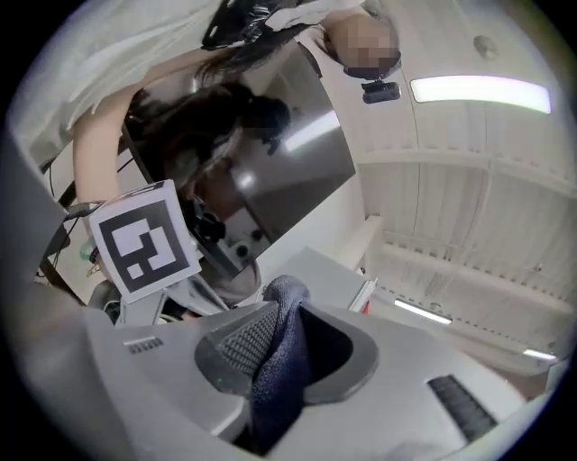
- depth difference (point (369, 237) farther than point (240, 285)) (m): 1.12
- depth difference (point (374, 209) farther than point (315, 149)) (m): 1.42
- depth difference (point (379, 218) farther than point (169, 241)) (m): 1.73
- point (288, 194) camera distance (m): 0.41
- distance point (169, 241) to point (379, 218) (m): 2.24
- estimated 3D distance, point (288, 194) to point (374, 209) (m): 1.95
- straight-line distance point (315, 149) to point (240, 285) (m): 0.58
